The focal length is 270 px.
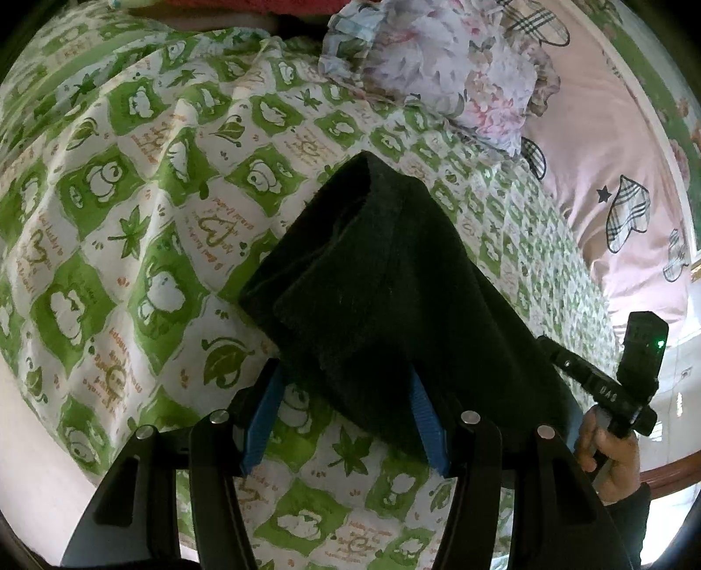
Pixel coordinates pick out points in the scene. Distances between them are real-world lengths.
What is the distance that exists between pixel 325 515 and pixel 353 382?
0.079 meters

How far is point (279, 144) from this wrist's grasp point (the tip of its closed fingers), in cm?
14.2

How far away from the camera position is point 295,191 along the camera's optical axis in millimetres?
153

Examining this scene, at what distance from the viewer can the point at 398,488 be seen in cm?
12.6

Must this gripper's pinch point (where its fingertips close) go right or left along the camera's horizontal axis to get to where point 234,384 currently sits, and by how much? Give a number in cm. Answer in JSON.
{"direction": "left", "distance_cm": 4.7}

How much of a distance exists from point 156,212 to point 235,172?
0.180 ft

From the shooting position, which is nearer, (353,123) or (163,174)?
(163,174)

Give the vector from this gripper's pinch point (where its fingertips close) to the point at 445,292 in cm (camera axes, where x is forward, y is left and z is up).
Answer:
(0.4, -5.3, 3.6)

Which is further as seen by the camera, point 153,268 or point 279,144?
point 279,144

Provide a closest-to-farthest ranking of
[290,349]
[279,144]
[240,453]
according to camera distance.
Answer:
[240,453]
[290,349]
[279,144]

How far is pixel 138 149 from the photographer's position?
0.324 ft

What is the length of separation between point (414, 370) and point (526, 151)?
59.2 cm

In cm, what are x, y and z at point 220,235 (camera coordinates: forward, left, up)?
(12.0, 6.1, 2.9)

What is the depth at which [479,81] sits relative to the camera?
24.8 centimetres

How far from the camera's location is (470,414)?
7.4 centimetres

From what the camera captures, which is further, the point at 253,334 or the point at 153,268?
the point at 253,334

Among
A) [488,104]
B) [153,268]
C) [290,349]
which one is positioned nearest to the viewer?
[153,268]

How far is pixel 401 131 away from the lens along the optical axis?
0.250 m

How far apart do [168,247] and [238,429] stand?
0.075 metres

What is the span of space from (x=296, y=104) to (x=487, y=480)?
0.249 metres

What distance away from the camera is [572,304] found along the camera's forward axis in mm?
405

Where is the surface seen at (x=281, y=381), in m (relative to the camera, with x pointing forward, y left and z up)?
(0.109, 0.027, -0.037)

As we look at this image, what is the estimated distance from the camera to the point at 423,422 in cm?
8.6

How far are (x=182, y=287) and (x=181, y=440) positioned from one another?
60 mm

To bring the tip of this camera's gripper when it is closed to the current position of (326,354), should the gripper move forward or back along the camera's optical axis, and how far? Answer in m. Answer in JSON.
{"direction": "back", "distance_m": 0.027}

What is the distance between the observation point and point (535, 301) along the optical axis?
0.299 meters

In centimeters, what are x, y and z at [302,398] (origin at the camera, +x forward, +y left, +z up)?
(12.0, 2.0, -4.9)
